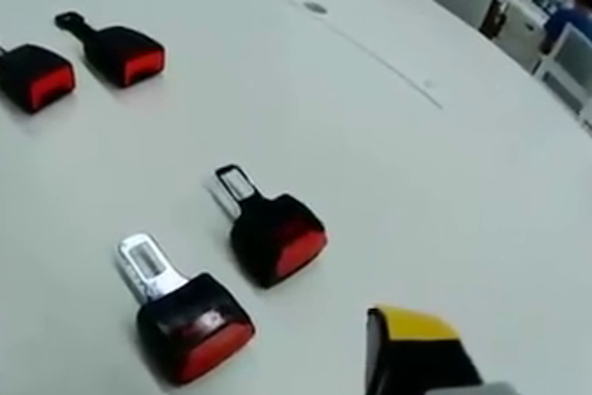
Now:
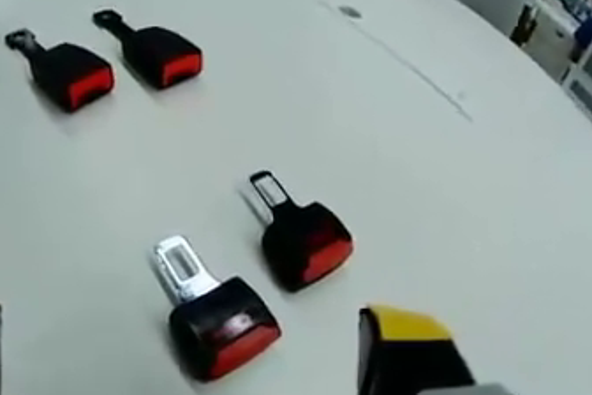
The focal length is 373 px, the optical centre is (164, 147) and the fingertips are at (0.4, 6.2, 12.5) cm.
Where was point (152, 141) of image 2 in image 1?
[114, 139]
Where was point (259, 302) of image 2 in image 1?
[230, 299]
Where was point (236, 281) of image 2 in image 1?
[205, 277]
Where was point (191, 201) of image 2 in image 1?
[156, 198]
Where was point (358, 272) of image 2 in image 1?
[332, 264]
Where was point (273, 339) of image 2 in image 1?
[248, 337]
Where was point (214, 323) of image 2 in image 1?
[184, 321]
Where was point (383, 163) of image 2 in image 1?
[353, 154]
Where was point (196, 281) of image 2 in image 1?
[163, 278]
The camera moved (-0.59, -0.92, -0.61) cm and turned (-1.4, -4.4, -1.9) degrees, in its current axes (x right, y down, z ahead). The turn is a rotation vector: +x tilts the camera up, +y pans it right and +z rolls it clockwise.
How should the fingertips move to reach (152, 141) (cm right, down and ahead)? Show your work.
Match in image 1: (114, 139)
Lens distortion: too large to triangulate
Depth ≈ 29.1 cm
Right of the camera = (x - centre x) × depth / focal length = (152 - 164) × 29.1 / 373 = -0.9 cm
Down from the camera = (y - centre y) × depth / focal length = (141 - 147) × 29.1 / 373 = -0.5 cm
Offset = (right, down, depth) - fingertips = (-0.9, -0.5, 29.1) - (0.4, 6.2, 12.5) = (-1.3, -6.7, 16.6) cm
Would the fingertips close on that exact spot? no
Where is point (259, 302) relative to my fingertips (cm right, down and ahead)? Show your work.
Match in image 1: (230, 299)
Lens distortion: too large to triangulate
Depth ≈ 18.3 cm
Right of the camera ≈ 5.1 cm
Down from the camera ≈ 8.3 cm
Offset = (right, down, depth) - fingertips = (5.1, 8.3, 18.3) - (0.4, 6.2, 12.5) = (4.7, 2.1, 5.8) cm
Would the fingertips close on that exact spot? no
